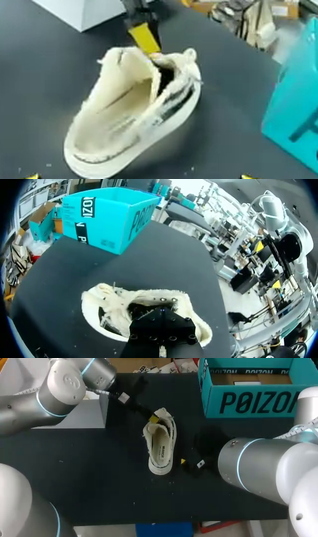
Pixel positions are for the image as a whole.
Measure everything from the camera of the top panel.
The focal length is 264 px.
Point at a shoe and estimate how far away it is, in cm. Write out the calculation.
Position in the image: (117, 120)
Endpoints: (90, 92), (175, 130)
Span in the image = √((175 - 90)² + (130 - 92)²) = 93 px
Actual span ≈ 11.5 cm
Depth = focal length · actual span / span in the image = 264 · 11.5 / 93 = 32.6 cm
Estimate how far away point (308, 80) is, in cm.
33.5
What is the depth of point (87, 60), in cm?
45.5
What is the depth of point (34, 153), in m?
0.31
